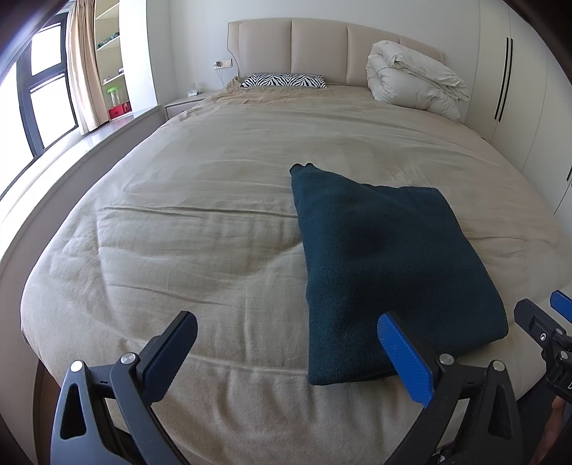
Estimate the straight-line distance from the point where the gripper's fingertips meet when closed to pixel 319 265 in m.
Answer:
0.08

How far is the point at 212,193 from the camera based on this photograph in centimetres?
33.5

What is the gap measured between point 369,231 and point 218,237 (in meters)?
0.18

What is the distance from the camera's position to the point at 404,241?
0.717 ft

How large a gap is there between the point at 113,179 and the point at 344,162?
544 millimetres

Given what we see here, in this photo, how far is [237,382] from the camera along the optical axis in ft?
0.54

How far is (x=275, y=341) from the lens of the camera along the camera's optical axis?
0.19 meters

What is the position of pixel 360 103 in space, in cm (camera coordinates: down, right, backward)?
(-70.9, 36.7, -86.8)

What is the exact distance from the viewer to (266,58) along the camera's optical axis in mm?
1299

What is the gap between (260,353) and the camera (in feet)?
0.60

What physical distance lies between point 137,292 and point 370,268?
0.846 feet

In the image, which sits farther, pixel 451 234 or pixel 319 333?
pixel 451 234

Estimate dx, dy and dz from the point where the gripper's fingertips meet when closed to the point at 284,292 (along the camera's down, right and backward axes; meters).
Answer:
(0.012, -0.001, -0.094)

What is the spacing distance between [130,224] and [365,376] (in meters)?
0.37

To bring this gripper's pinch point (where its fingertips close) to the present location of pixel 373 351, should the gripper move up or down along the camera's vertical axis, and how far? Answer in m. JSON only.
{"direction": "down", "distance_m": 0.044}

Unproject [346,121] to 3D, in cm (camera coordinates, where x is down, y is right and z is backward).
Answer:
(-43.0, 20.6, -63.8)

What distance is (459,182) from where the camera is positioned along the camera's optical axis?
404 mm

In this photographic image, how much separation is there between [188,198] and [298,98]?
90.0cm

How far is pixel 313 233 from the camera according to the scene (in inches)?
9.15

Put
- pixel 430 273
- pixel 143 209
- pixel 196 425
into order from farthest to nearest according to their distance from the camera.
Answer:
pixel 143 209, pixel 430 273, pixel 196 425

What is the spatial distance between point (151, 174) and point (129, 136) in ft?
4.13

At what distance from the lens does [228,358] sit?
0.18 metres

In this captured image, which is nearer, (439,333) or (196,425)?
(196,425)

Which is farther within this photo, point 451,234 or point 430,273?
point 451,234

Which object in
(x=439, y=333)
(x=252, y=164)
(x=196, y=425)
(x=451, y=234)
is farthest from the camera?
(x=252, y=164)

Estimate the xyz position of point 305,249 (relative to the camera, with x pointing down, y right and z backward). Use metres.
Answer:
(0.002, 0.020, -0.231)

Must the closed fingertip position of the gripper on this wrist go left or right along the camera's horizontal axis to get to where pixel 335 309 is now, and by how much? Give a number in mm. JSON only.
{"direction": "right", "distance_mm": 40}
